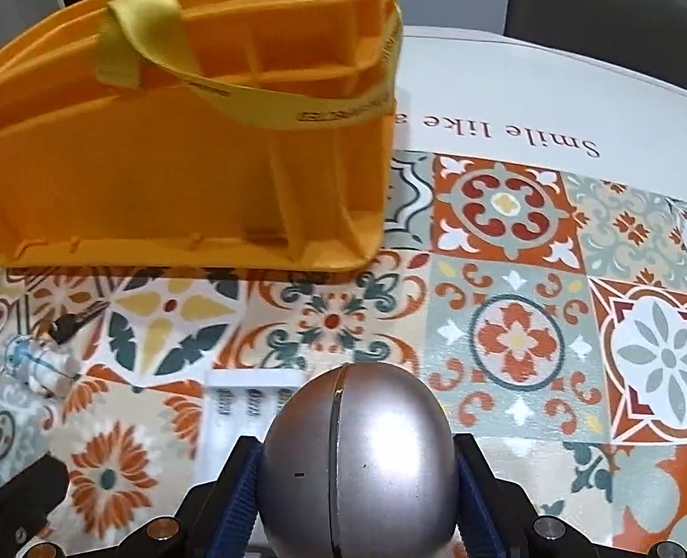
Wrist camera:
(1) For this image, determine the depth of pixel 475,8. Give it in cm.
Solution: 70.4 cm from the camera.
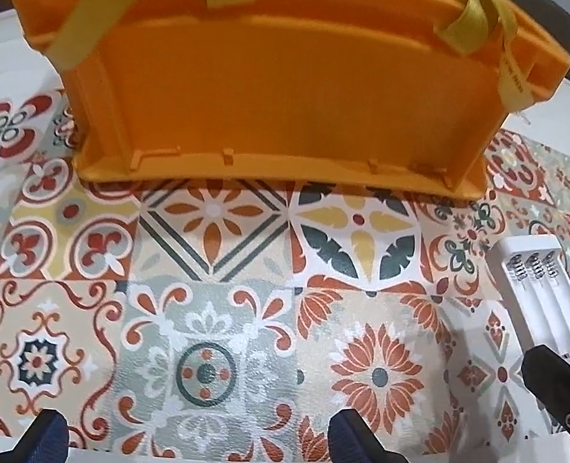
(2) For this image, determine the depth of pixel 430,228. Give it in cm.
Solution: 25.6 cm from the camera.
